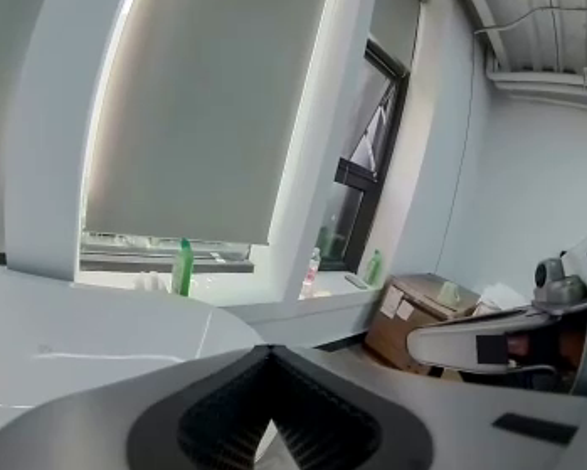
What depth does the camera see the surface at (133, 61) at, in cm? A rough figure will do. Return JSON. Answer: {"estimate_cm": 61}
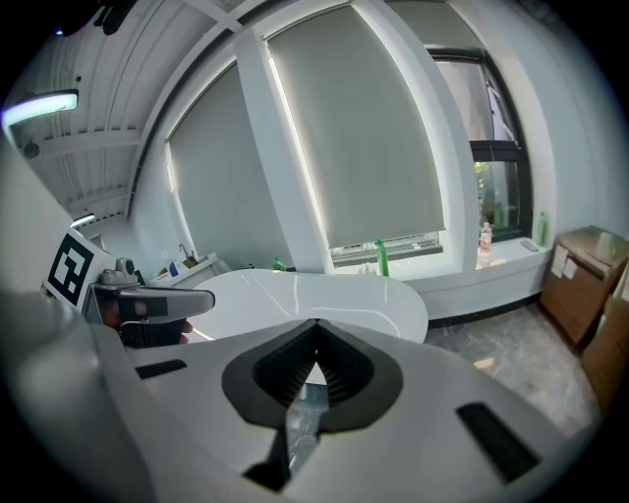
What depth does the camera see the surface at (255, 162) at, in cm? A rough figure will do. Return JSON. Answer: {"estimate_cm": 100}
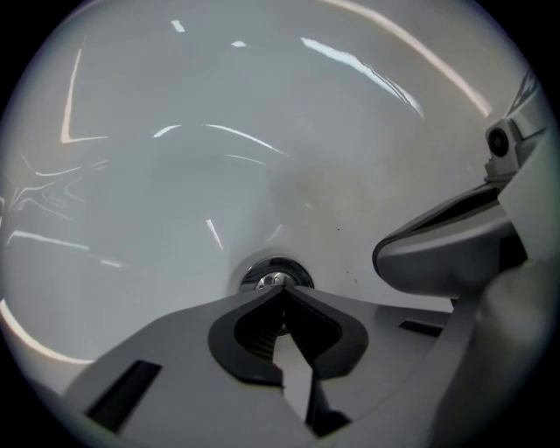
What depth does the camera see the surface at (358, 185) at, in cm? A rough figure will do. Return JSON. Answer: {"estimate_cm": 12}
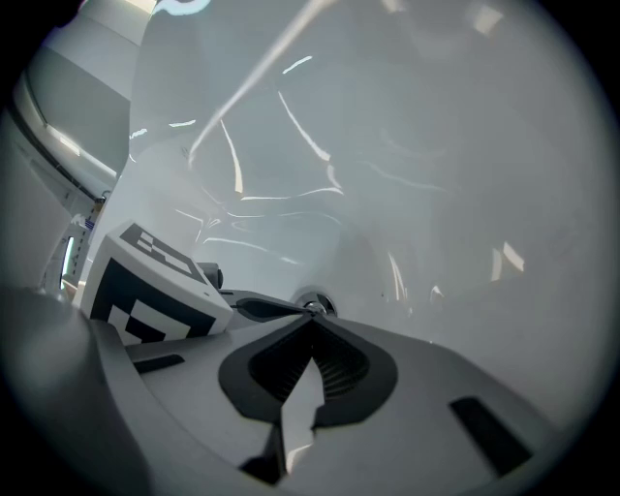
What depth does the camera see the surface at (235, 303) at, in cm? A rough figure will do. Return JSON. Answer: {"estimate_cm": 13}
